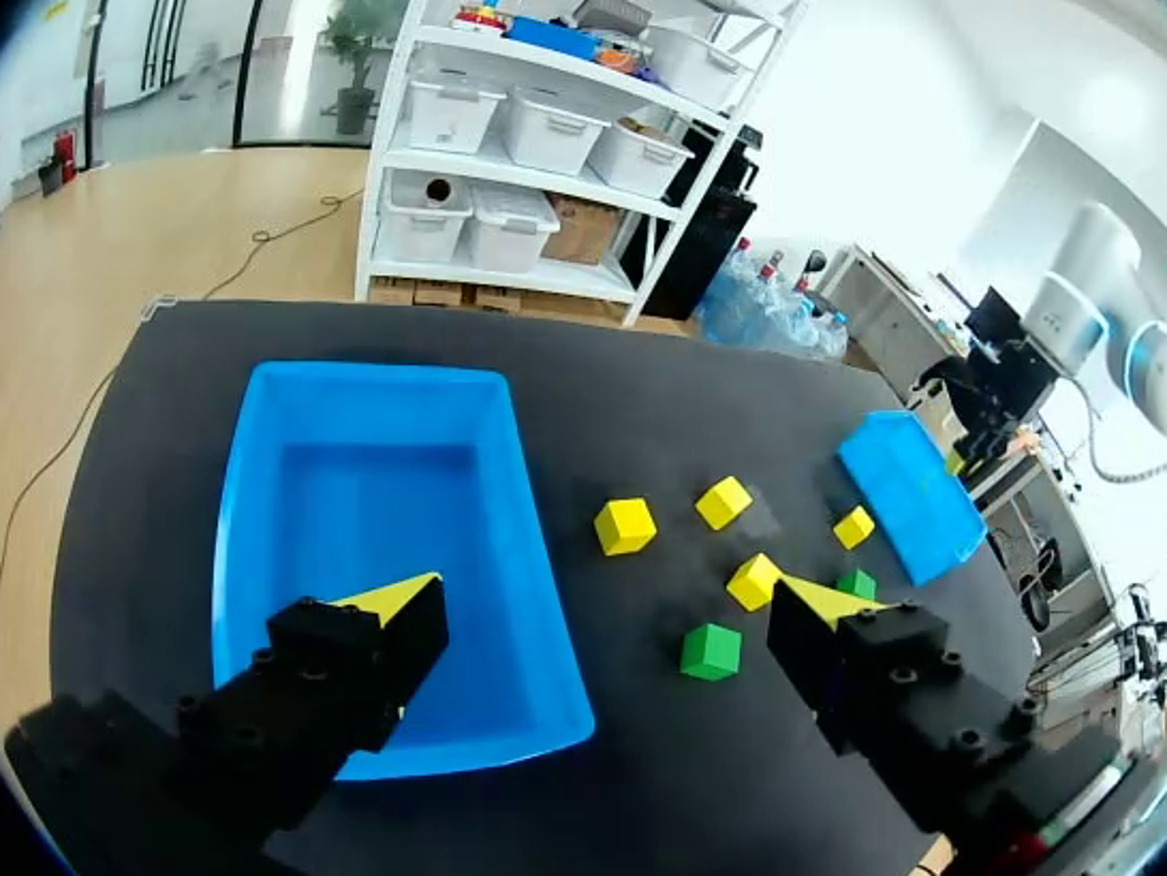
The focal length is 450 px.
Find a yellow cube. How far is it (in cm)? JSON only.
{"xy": [625, 526], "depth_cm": 30.6}
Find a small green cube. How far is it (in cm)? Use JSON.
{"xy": [858, 584], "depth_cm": 35.4}
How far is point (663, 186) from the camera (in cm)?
146.3
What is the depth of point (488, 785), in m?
0.180
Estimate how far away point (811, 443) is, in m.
0.533
